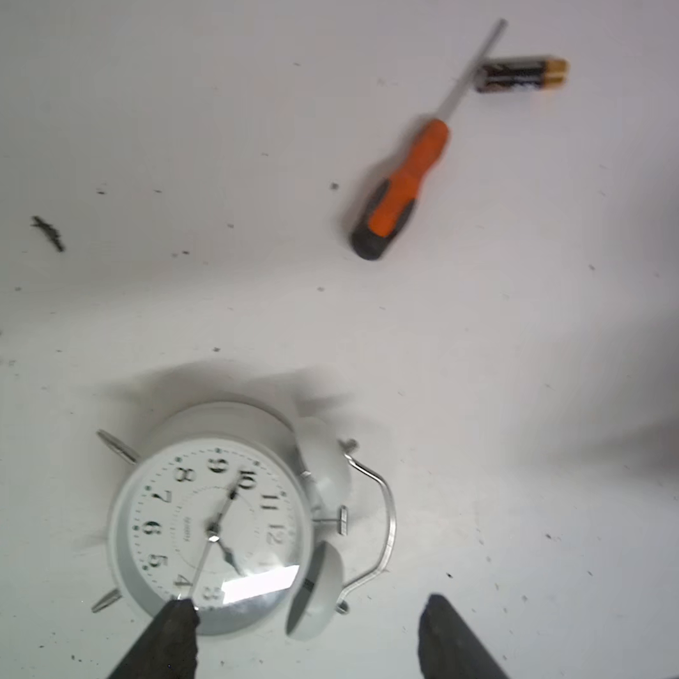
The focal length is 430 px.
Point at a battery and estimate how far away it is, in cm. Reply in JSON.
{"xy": [517, 73], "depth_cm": 25.1}
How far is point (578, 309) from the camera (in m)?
0.270
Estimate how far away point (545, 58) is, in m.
0.259
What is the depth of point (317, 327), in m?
0.262
